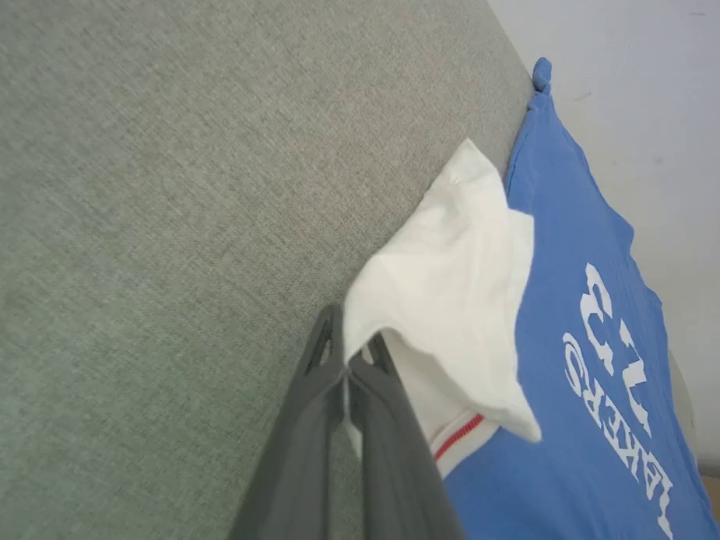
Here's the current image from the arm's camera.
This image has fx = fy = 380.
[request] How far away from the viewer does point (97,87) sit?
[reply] 12.0cm.
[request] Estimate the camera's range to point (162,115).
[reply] 13.0cm.
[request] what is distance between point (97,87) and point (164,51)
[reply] 2.7cm.
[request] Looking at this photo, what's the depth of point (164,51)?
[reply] 13.3cm.
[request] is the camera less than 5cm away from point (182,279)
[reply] No.
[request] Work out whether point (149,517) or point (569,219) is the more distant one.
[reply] Point (569,219).
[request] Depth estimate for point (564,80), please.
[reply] 48.5cm.
